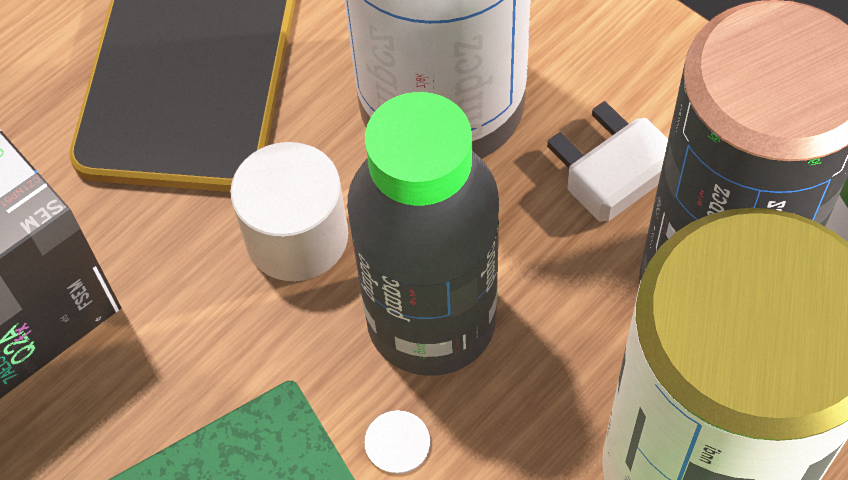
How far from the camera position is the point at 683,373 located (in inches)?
13.69

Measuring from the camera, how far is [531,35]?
551 millimetres

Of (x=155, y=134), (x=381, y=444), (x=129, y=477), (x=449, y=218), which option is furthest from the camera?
(x=155, y=134)

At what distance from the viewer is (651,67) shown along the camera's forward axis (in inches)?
21.30

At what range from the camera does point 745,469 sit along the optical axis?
0.363 m

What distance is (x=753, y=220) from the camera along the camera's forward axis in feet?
1.207

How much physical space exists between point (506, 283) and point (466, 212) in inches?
3.84

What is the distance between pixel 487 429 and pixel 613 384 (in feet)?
0.152

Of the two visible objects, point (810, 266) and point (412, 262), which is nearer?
point (810, 266)

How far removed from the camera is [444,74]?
1.541 ft

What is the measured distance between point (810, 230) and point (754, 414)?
0.055 m

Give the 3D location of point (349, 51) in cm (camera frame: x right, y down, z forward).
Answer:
(-2.9, -7.5, 55.0)

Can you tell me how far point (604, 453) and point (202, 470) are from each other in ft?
0.424

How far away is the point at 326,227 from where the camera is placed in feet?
1.572

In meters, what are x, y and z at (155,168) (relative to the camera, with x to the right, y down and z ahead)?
(-0.100, -0.027, 0.517)

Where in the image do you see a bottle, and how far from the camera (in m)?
(425, 236), 0.404 m

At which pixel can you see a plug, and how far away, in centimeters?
(613, 163), 50.3 centimeters

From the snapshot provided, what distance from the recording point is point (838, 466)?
1.513 feet

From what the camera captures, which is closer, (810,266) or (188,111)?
(810,266)
